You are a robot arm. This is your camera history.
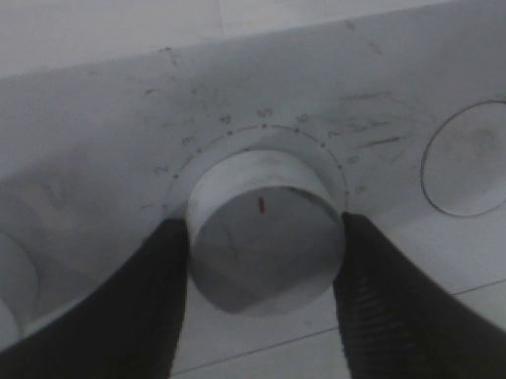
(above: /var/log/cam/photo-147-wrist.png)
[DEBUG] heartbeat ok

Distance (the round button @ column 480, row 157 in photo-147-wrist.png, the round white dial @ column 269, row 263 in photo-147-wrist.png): 6.8 cm.
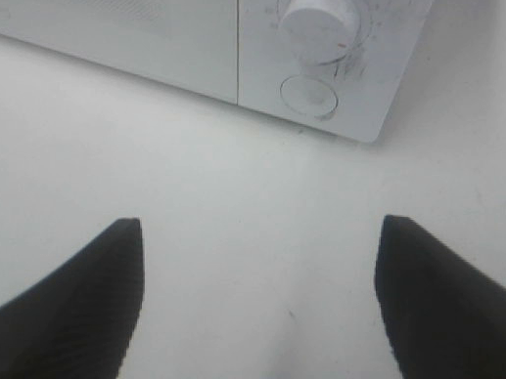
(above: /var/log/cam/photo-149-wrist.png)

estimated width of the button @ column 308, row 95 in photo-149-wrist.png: 3.5 cm.
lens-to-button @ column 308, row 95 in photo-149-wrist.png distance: 29.6 cm.
